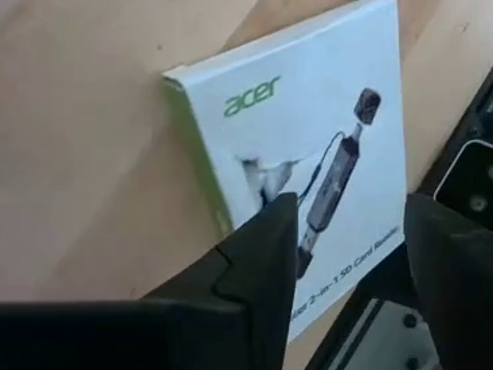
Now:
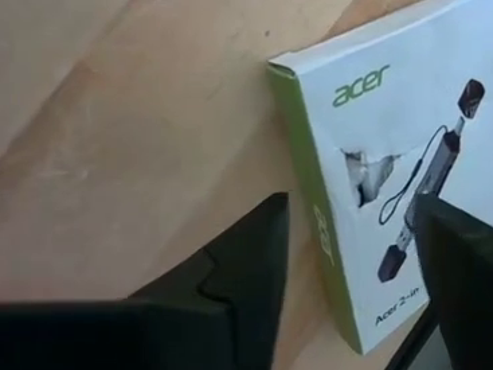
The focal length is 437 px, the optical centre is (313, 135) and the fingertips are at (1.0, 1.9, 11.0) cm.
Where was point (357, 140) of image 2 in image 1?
[253, 147]
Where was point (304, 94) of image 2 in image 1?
[193, 105]
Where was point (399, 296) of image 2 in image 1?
[310, 295]
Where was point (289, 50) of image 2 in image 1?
[182, 63]
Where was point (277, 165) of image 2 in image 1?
[176, 173]
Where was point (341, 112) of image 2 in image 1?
[234, 121]
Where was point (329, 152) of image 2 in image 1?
[224, 159]
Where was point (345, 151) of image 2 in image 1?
[241, 158]
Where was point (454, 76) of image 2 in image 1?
[349, 85]
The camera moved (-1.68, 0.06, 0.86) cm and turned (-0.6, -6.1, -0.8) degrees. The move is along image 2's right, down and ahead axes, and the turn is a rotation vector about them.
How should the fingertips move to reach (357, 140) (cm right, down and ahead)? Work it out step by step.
Match in image 1: (253, 147)
Lens distortion: small
Corrected for the turn = (253, 147) rotated by (0.6, 6.1, 0.8) degrees = (300, 142)
Parallax in x = 300 - 357 = -57 px
Pixels from centre = 300 - 313 = -13 px
Depth = (focal length * move right - pixels from centre * move ahead) / parallax = (437 * (-1.68) - (-13) * 0.86) / (-57) = (-734.16 - (-11.18)) / (-57) = -722.98 / (-57) = 12.7 cm
Right of the camera = (x - centre x) * depth / focal length = (357 - 313) * 12.7 / 437 = 1.3 cm
Down from the camera = (y - centre y) * depth / focal length = (140 - 135) * 12.7 / 437 = 0.1 cm
From the fingertips = (right, down, depth) - fingertips = (1.3, 0.1, 12.7) - (1.0, 1.9, 11.0) = (0.3, -1.8, 1.7) cm
Would the fingertips close on that exact spot? no
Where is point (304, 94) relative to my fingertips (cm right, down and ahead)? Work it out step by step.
Match in image 1: (193, 105)
Lens distortion: small
Corrected for the turn = (193, 105) rotated by (0.6, 6.1, 0.8) degrees = (242, 100)
Parallax in x = 242 - 304 = -62 px
Pixels from centre = 242 - 313 = -71 px
Depth = (focal length * move right - pixels from centre * move ahead) / parallax = (437 * (-1.68) - (-71) * 0.86) / (-62) = (-734.16 - (-61.06)) / (-62) = -673.1 / (-62) = 10.9 cm
Right of the camera = (x - centre x) * depth / focal length = (304 - 313) * 10.9 / 437 = -0.2 cm
Down from the camera = (y - centre y) * depth / focal length = (94 - 135) * 10.9 / 437 = -1.0 cm
From the fingertips = (right, down, depth) - fingertips = (-0.2, -1.0, 10.9) - (1.0, 1.9, 11.0) = (-1.2, -2.9, -0.1) cm
Would the fingertips close on that exact spot? no
